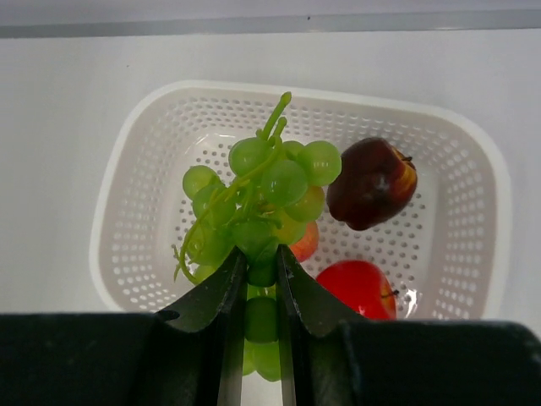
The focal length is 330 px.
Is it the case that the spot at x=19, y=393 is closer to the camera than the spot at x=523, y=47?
yes
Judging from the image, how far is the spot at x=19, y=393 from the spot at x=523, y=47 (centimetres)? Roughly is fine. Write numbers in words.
forty-seven centimetres
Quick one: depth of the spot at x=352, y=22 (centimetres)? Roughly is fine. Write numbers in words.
thirty-nine centimetres
